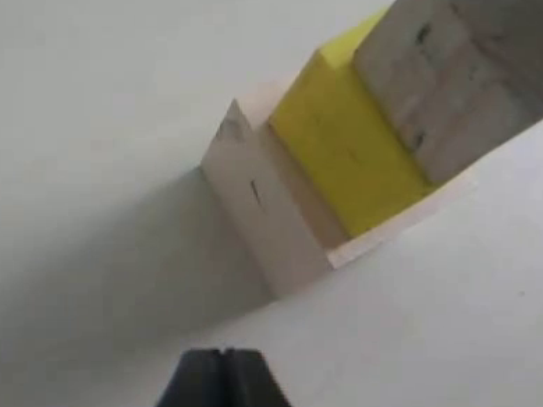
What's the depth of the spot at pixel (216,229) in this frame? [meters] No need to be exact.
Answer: I'd estimate 0.34 meters.
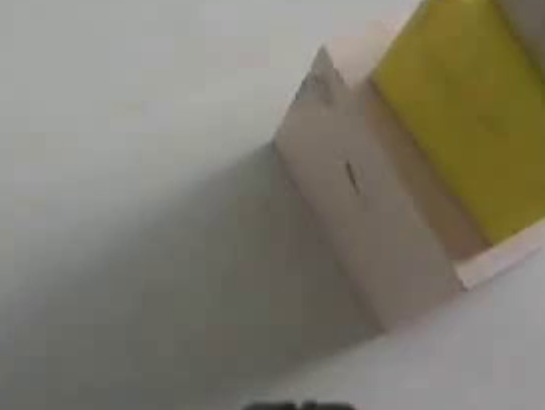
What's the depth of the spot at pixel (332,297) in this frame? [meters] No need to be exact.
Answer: I'd estimate 0.34 meters.
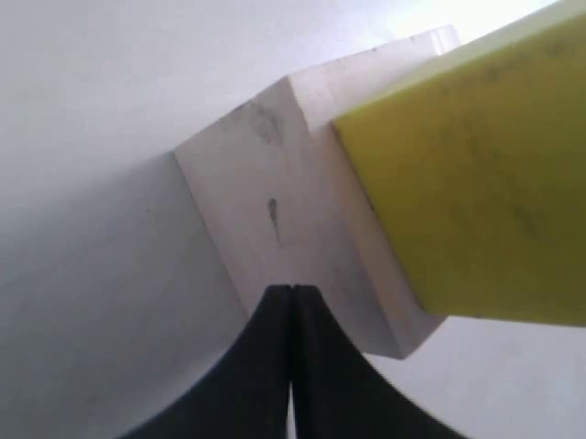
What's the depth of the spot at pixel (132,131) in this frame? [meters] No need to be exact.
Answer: I'd estimate 0.17 meters.
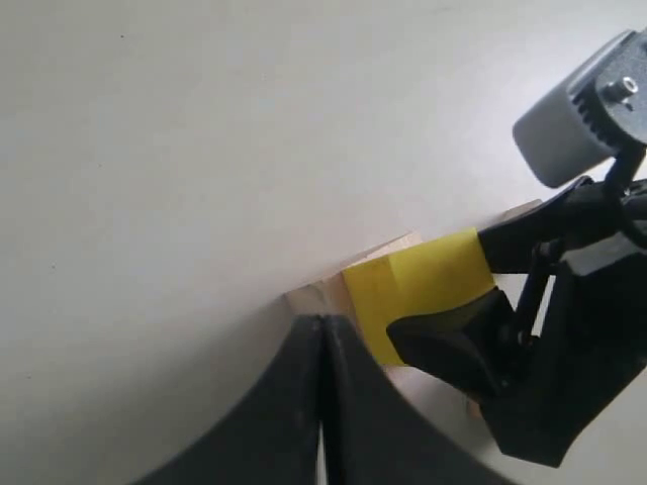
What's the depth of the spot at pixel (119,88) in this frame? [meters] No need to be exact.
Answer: I'd estimate 0.37 meters.
